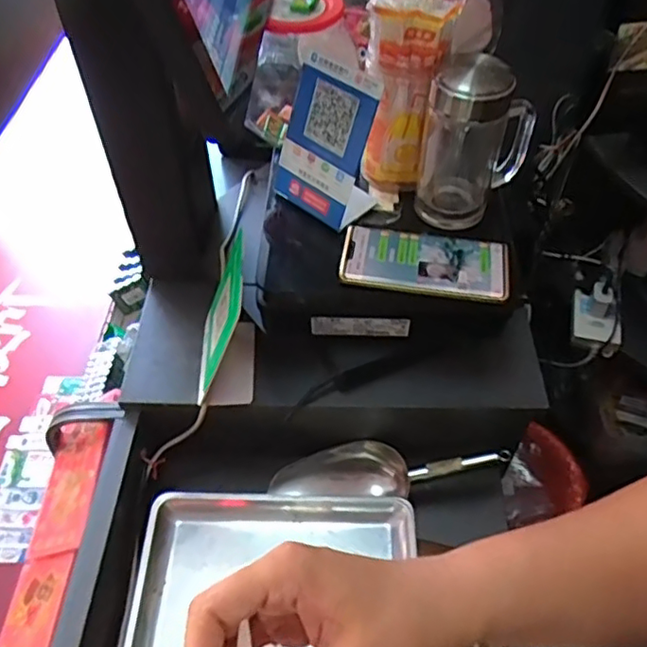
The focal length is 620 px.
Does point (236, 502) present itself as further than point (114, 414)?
No

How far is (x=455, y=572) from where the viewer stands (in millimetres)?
309

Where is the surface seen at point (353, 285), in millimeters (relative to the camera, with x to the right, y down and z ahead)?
(29, -38, 605)

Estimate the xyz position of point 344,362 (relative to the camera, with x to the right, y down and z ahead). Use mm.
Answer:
(24, 44, 686)

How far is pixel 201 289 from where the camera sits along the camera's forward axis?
0.767 metres

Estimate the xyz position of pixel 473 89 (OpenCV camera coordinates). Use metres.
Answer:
(0.132, -0.206, 0.542)

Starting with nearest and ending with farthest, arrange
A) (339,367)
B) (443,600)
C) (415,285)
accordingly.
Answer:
(443,600) → (415,285) → (339,367)

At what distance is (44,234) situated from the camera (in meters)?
2.265

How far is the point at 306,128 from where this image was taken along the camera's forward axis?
635mm

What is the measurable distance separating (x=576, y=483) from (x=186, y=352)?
107.0 cm

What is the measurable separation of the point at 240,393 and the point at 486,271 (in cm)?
29.1

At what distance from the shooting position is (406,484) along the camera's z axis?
2.375ft

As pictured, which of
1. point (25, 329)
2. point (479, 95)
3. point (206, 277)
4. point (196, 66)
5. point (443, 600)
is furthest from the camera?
point (25, 329)

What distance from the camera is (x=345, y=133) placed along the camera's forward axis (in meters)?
0.605

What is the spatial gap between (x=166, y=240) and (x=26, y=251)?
1.901 meters

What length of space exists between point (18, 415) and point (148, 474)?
1289 mm

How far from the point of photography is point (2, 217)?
2.238 meters

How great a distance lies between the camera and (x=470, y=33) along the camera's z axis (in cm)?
79.4

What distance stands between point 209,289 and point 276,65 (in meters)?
0.305

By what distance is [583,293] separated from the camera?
1267 mm

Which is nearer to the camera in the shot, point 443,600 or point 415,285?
point 443,600

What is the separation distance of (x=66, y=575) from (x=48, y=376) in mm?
1381
